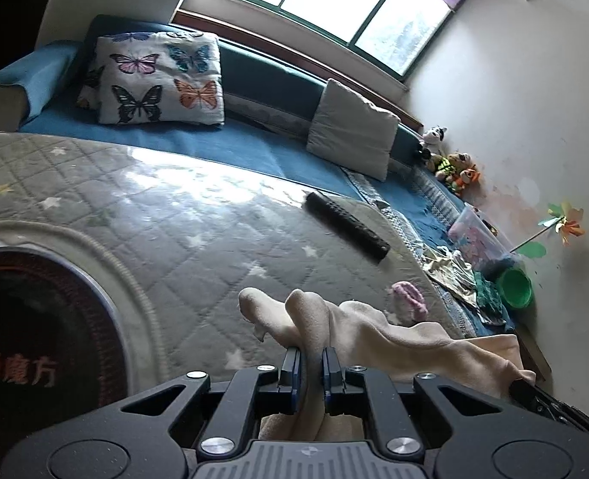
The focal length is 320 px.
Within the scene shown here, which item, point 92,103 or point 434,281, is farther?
point 434,281

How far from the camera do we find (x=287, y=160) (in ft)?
5.137

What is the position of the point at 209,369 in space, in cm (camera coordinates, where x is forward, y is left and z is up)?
(24.1, 7.2, -10.6)

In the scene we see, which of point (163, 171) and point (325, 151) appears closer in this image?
point (163, 171)

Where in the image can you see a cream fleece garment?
[378,332]

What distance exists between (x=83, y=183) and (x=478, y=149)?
2.374 meters

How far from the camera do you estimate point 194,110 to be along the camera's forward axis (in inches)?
50.89

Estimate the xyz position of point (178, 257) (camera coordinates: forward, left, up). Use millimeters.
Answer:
(319, 121, -17)

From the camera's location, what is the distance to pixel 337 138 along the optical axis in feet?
6.071

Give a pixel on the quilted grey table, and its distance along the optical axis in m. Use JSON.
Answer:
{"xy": [172, 233], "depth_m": 0.340}

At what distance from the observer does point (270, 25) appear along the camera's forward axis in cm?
199.3

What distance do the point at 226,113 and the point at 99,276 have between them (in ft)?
5.213

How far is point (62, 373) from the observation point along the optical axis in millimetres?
176

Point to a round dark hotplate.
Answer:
[31,340]

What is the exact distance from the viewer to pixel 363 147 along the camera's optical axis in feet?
6.272

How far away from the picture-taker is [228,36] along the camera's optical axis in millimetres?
1746

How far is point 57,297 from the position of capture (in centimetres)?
21.6

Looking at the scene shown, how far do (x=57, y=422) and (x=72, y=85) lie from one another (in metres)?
1.559

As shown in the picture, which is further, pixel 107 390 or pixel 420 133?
pixel 420 133

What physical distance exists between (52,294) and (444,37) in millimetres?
3307
